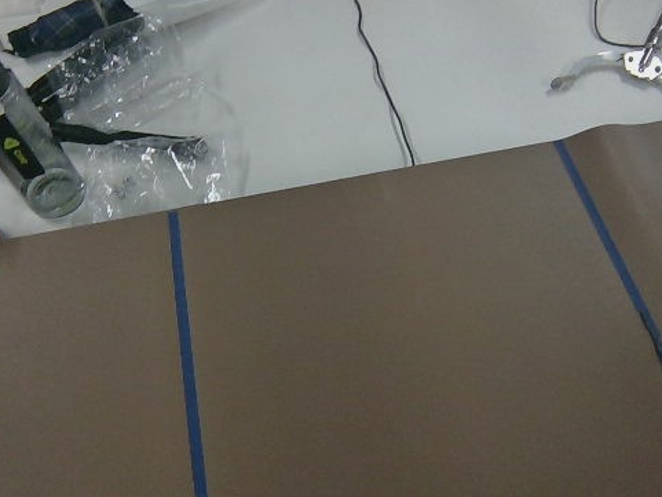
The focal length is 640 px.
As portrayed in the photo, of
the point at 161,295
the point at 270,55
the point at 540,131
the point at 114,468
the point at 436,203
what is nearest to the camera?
the point at 114,468

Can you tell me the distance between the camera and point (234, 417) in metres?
0.528

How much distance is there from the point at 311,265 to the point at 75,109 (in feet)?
1.235

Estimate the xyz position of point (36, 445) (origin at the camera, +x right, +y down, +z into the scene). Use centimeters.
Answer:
(-23.9, 16.0, 52.2)

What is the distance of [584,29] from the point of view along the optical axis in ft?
2.874

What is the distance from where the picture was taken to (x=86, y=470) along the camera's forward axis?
51.2 cm

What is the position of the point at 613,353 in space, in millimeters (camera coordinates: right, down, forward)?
(242, 90, 545)

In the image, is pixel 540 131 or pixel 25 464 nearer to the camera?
pixel 25 464

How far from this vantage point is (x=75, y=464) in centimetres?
51.5

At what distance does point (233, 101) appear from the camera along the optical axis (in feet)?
2.712

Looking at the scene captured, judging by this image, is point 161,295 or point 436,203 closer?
point 161,295

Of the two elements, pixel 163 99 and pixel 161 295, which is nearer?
pixel 161 295

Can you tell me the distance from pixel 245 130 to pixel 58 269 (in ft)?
0.990

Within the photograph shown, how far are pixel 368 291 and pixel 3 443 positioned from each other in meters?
0.328

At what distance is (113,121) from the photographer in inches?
29.91

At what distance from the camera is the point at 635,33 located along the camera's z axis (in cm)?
87.0

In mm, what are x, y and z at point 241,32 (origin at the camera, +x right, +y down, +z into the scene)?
(-124, -300, 889)

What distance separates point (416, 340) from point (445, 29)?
510 mm

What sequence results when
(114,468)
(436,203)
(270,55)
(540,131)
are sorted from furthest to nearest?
1. (270,55)
2. (540,131)
3. (436,203)
4. (114,468)

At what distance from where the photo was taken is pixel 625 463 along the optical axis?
19.76 inches

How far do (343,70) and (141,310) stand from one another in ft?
1.443

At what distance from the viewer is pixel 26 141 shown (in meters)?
0.627

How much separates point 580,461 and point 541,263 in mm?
176
